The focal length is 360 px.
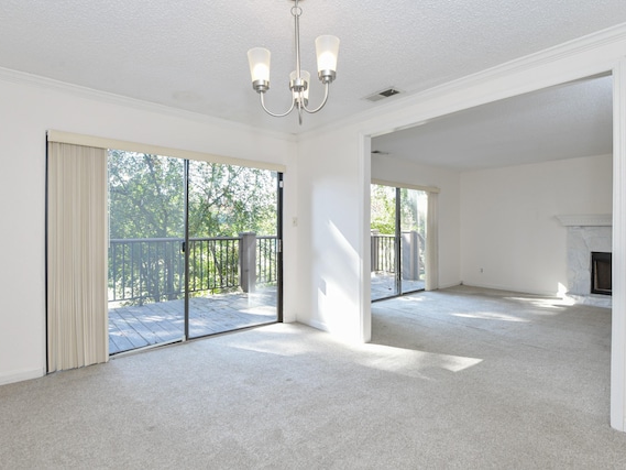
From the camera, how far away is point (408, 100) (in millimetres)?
3248

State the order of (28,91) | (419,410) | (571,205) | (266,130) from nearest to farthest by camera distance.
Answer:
1. (419,410)
2. (28,91)
3. (266,130)
4. (571,205)

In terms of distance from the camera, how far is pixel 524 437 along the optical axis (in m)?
2.06

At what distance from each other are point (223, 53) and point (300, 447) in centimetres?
250

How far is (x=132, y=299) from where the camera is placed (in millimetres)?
3570

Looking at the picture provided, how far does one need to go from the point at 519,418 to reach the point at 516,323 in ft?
8.29

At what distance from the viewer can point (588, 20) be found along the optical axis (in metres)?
2.06

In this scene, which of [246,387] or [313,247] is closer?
[246,387]

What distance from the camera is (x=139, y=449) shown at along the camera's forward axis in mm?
1930

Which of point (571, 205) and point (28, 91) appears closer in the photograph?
point (28, 91)

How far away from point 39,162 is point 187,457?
2549 millimetres

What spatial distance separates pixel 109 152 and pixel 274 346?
2.42 metres

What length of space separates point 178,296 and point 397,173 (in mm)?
4197

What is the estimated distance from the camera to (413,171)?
6.51m

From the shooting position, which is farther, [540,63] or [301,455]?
[540,63]

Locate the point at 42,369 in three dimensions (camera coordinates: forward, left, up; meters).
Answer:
(2.87, 2.20, -1.09)

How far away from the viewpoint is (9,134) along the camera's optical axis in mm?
2726

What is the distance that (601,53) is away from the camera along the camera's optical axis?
2.23m

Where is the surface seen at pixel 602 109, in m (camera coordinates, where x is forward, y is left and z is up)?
(3.63, -2.92, 1.26)

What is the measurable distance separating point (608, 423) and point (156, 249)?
3.77 m

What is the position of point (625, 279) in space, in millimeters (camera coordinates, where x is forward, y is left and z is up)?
(2114, -1833, -258)

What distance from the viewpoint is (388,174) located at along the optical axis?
20.0ft

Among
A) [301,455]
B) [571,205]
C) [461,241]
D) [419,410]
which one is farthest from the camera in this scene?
[461,241]
